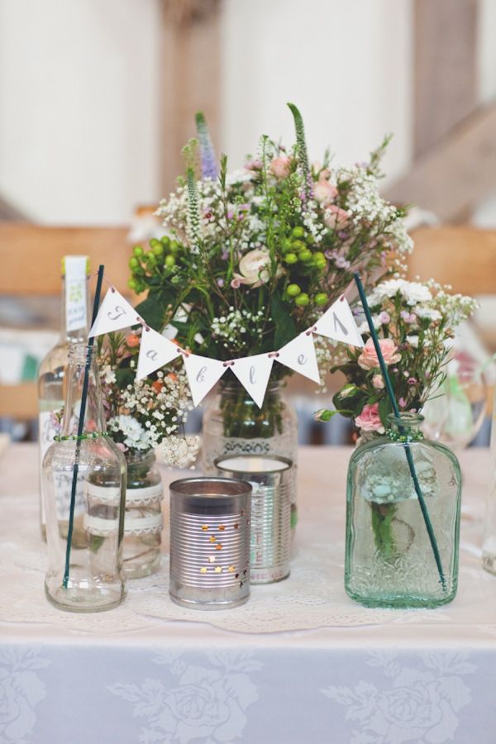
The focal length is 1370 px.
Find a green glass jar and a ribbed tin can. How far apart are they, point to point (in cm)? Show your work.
Green glass jar: at (401, 520), depth: about 115.9 cm
Ribbed tin can: at (209, 543), depth: about 113.4 cm
Offset in the image plane: about 16.2 cm
Depth offset = 115.9 - 113.4 = 2.5 cm
Distance = sqrt(offset in the image plane^2 + depth offset^2) = sqrt(16.2^2 + 2.5^2) = 16.4 cm
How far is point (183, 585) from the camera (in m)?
1.149
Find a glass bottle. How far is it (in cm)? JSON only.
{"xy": [60, 360], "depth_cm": 136.6}
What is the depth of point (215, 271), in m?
1.283
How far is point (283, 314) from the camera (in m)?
1.245
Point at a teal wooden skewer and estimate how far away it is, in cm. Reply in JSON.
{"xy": [79, 430], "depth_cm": 115.3}
